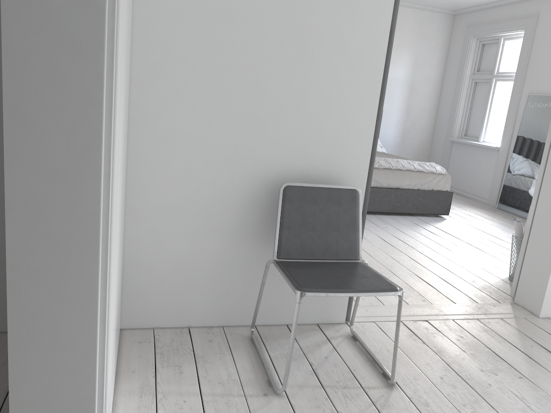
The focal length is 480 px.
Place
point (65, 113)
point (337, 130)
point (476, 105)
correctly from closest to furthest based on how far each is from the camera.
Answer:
point (65, 113)
point (337, 130)
point (476, 105)

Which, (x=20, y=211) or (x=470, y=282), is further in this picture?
(x=470, y=282)

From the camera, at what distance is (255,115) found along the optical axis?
2250mm

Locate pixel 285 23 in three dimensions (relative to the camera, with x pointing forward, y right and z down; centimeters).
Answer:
(218, 5, -83)

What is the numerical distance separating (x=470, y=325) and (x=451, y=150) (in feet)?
17.5

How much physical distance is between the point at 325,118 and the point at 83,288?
149 centimetres

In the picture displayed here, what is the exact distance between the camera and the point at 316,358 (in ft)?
7.44

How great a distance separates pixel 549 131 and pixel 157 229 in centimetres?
249

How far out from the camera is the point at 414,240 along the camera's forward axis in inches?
177

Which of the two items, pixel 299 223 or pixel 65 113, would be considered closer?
pixel 65 113

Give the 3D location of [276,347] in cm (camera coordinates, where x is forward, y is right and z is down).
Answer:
(232, 0, 70)

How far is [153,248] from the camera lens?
2.28 meters

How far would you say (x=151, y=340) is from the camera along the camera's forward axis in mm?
2266

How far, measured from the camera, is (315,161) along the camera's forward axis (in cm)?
238

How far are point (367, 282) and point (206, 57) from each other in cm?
122

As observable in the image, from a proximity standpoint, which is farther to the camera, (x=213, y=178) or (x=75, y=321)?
(x=213, y=178)

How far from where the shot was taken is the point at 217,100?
2.19 metres

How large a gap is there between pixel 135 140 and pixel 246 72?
59cm

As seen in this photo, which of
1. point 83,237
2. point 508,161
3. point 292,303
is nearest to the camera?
point 83,237

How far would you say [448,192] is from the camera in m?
5.51

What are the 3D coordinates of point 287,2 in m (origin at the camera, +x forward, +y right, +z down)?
(2.16, 0.05, -0.92)

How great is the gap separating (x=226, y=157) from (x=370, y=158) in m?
0.78

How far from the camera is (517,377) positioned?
229cm
